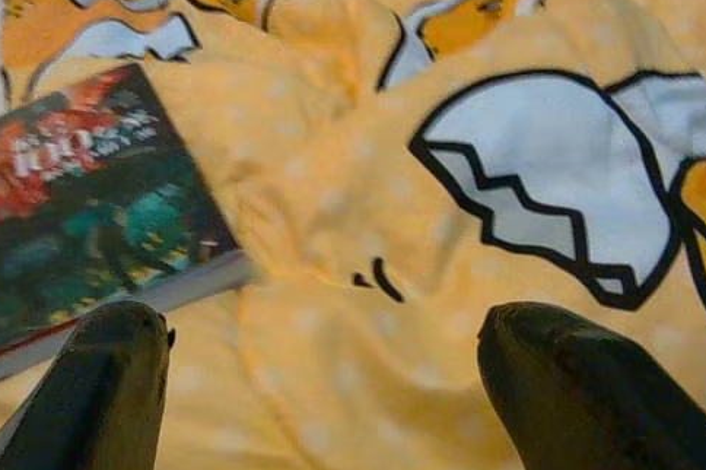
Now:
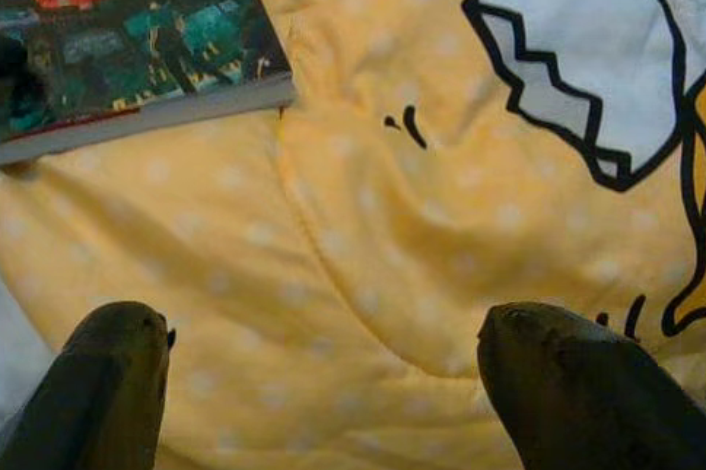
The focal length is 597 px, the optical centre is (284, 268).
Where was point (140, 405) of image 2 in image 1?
on the gripper
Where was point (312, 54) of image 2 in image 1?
[265, 222]
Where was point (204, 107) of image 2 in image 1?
[155, 300]
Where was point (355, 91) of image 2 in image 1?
[314, 253]
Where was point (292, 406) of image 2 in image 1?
out of view
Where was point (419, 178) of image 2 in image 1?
[401, 339]
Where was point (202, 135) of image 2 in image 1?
hidden
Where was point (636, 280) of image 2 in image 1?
hidden
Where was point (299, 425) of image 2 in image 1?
out of view
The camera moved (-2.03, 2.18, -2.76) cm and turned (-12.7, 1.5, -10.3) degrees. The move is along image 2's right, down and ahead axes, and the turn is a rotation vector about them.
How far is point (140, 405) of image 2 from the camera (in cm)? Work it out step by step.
Match in image 1: it moves with the camera, so can't triangulate
Depth by eye ≈ 8.3 cm
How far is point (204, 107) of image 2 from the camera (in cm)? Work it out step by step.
Match in image 1: (155, 300)
Lens distortion: small
Corrected for the turn = (155, 300) rotated by (12.7, -1.5, 10.3) degrees = (145, 141)
Shift in x = 145 - 204 = -59 px
Pixels from centre = 145 - 284 = -139 px
Depth = (focal length × move right - pixels from centre × move ahead) / shift = (597 × (-2.03) - (-139) × (-2.76)) / (-59) = (-1211.91 - 383.64) / (-59) = -1595.55 / (-59) = 27.0 cm
